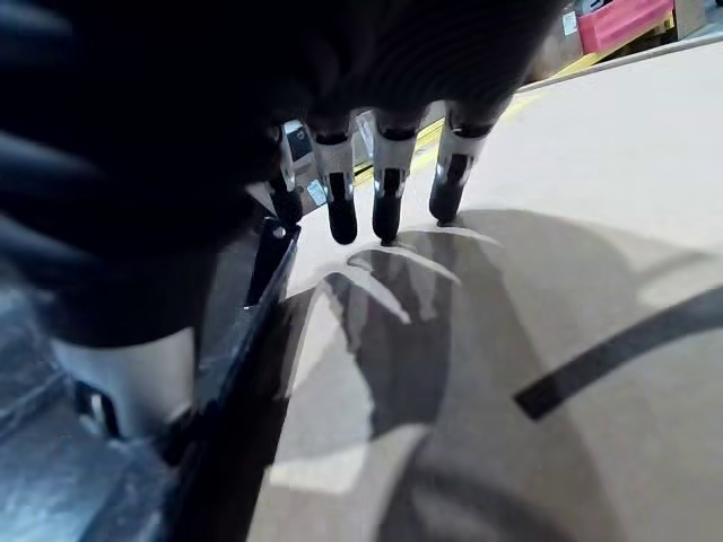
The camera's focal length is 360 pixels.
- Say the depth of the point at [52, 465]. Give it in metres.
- 0.11 m
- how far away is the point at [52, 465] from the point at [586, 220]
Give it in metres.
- 0.18 m
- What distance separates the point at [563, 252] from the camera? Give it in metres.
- 0.09 m
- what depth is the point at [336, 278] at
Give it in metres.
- 0.16 m
